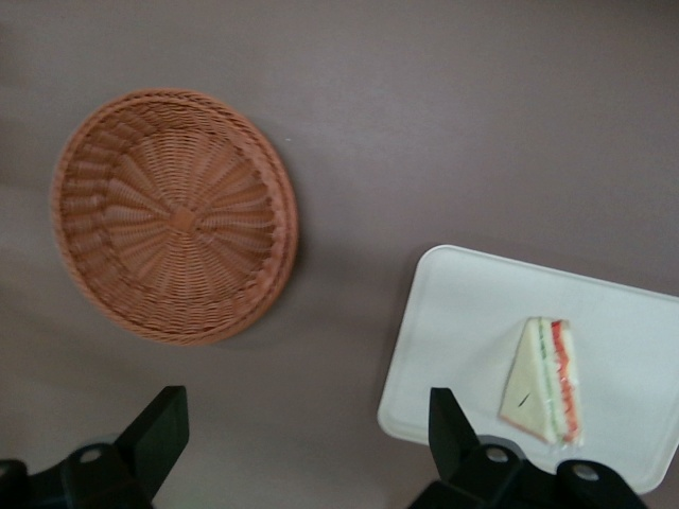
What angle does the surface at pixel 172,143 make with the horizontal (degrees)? 2°.
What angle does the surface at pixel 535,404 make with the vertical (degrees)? 10°.
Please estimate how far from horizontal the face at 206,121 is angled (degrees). 61°.
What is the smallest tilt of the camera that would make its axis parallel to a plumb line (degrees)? 11°.
